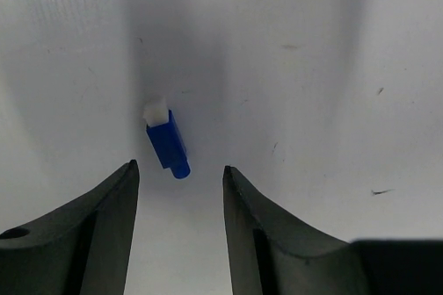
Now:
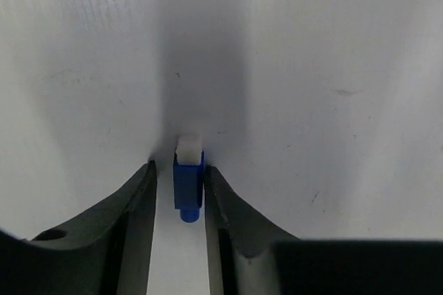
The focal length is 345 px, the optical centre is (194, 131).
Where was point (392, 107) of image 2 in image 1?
[332, 58]
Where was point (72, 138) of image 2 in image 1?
[47, 108]
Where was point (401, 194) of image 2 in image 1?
[348, 138]
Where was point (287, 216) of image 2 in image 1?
[252, 168]
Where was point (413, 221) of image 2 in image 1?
[361, 163]
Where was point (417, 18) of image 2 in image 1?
out of view
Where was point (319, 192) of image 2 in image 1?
[277, 143]
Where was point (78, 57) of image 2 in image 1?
[47, 28]
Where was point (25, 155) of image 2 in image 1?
[2, 129]
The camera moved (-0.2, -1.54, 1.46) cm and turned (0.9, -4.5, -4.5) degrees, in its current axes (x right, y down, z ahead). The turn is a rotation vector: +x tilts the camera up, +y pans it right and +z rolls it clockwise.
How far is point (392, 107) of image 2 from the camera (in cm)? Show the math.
Match in image 1: (332, 58)
Lens distortion: small
With the camera's turn undone = (332, 58) rotated by (-0.9, 4.5, 4.5) degrees = (369, 74)
Shift in y = 74 - 107 = -33 px
Pixels from centre = 74 - 131 = -57 px
Depth = (focal length × move down - pixels from centre × move ahead) / shift = (345 × (-1.54) - (-57) × 1.46) / (-33) = (-531.3 - (-83.22)) / (-33) = -448.08 / (-33) = 13.6 cm
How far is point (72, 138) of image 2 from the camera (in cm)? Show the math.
Match in image 1: (47, 108)
Lens distortion: small
With the camera's turn undone = (47, 108) rotated by (-0.9, 4.5, 4.5) degrees = (80, 104)
Shift in y = 104 - 138 = -34 px
Pixels from centre = 104 - 131 = -27 px
Depth = (focal length × move down - pixels from centre × move ahead) / shift = (345 × (-1.54) - (-27) × 1.46) / (-34) = (-531.3 - (-39.42)) / (-34) = -491.88 / (-34) = 14.5 cm
